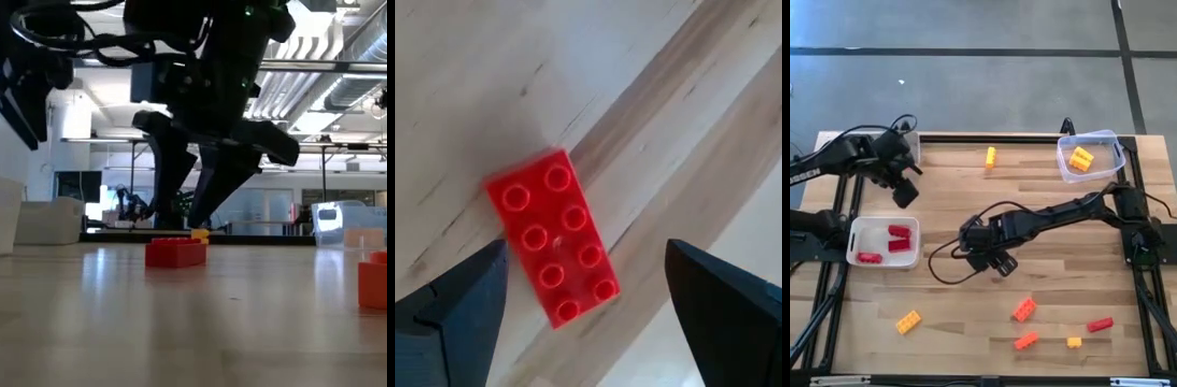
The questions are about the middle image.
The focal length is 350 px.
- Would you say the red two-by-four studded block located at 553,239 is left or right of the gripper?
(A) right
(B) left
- (B)
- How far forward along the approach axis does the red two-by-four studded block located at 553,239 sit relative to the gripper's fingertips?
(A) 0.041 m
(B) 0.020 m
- (B)
